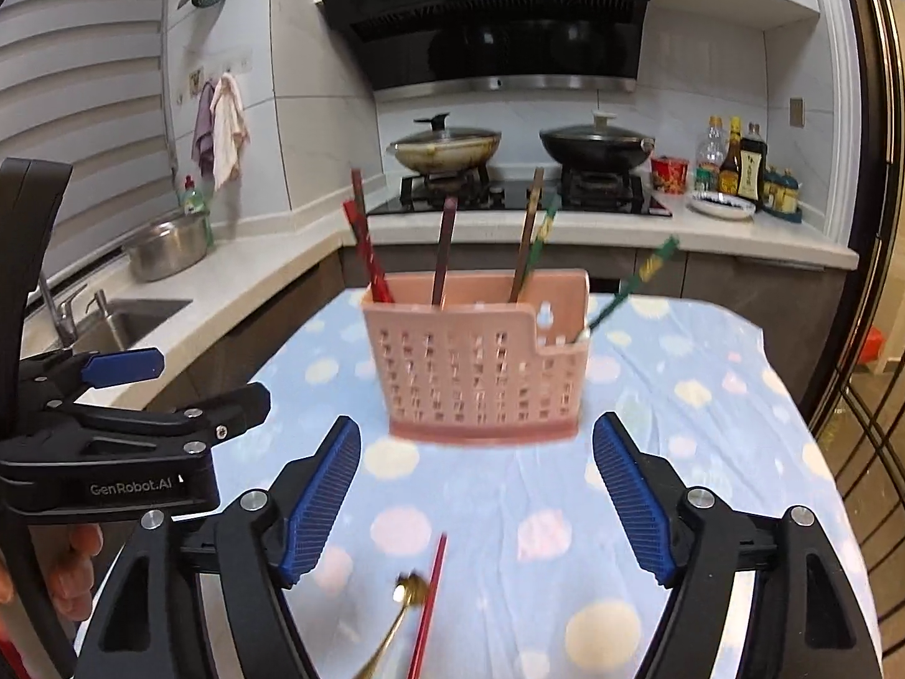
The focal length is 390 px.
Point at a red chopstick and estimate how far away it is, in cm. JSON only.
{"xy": [438, 560], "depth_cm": 24.8}
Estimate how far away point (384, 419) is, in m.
0.388
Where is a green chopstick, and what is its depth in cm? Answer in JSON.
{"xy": [670, 246], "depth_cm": 24.6}
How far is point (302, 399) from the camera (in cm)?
41.6
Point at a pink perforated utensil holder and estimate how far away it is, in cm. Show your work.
Location: (466, 372)
Edge pixels: (374, 359), (587, 356)
Size in the image = √((587 − 374)² + (359 − 356)²) = 213 px
Actual size ≈ 18.0 cm
Distance from the camera = focal length × actual size / size in the image = 390 × 18.0 / 213 = 33.0 cm
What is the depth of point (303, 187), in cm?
91.3
